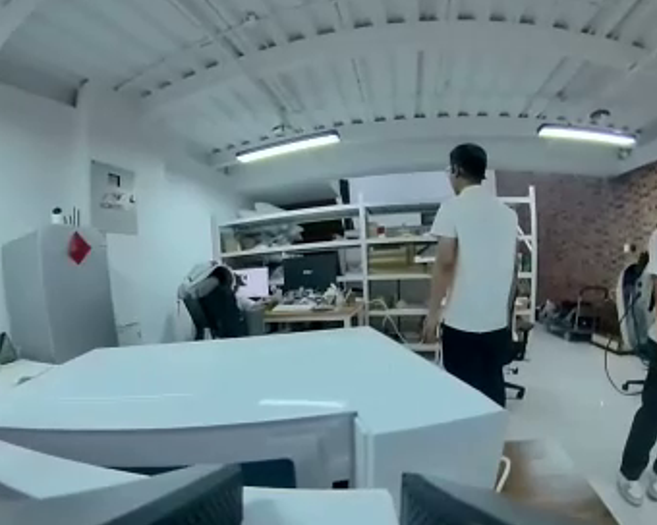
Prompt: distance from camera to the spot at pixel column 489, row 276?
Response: 46.5 in

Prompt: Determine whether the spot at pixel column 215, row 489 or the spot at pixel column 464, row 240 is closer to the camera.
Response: the spot at pixel column 215, row 489

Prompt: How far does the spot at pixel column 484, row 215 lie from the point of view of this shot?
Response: 47.2 in

